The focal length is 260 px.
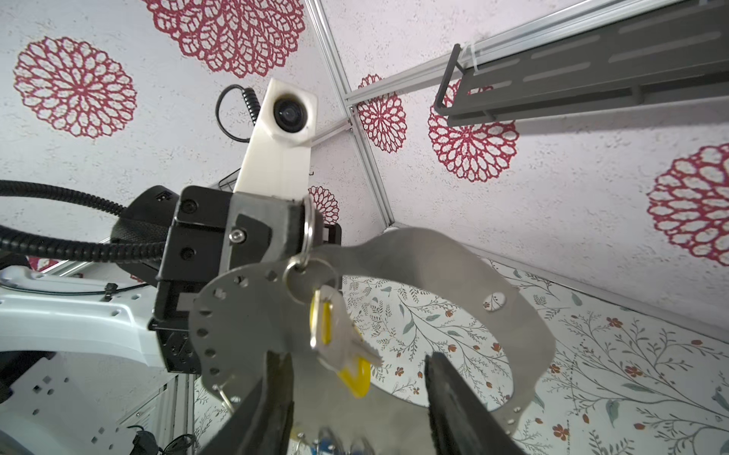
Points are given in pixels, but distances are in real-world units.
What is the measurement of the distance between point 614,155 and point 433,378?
47.1 cm

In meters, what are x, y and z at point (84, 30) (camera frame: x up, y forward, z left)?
(0.347, 0.492, 0.537)

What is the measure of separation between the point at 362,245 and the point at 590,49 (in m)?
0.401

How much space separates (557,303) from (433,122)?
1.404 feet

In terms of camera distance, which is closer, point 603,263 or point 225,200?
point 225,200

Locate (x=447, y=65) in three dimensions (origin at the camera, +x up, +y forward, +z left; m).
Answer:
(0.245, 0.427, -0.143)

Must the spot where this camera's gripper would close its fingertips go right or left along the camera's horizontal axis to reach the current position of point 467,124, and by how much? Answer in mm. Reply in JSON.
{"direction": "right", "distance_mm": 173}

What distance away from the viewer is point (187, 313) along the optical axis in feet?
0.454

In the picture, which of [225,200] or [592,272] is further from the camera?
[592,272]

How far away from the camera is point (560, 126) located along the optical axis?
1.339 feet

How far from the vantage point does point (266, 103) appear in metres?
0.157

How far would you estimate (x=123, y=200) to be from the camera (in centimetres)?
56.8

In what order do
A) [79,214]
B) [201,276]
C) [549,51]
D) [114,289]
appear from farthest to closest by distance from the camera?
1. [79,214]
2. [549,51]
3. [114,289]
4. [201,276]

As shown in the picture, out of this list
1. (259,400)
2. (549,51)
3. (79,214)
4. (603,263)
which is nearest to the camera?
(259,400)

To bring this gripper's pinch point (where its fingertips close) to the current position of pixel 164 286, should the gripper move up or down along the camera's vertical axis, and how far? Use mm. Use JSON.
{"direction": "up", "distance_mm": 19}

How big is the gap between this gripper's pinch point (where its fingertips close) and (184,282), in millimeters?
105

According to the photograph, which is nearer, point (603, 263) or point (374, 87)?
point (603, 263)

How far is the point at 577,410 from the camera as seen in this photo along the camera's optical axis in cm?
33.9

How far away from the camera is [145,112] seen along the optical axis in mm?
562

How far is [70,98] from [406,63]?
2.241 ft

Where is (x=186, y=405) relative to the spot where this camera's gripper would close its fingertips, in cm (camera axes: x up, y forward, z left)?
(-35.2, 50.0, 41.0)

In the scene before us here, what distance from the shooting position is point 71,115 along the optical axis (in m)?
0.504

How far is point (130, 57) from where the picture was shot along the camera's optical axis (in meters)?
0.533

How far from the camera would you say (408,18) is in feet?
1.686

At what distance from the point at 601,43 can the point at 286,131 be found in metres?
0.376

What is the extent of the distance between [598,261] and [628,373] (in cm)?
18.4

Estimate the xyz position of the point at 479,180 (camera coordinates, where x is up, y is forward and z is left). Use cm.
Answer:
(8.8, 58.3, -26.7)
